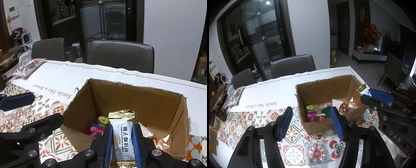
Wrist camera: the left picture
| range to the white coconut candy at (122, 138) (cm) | 10.6 |
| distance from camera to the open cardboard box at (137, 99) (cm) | 30.4 |
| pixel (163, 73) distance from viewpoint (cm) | 136.9 |
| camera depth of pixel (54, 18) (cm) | 252.2 |
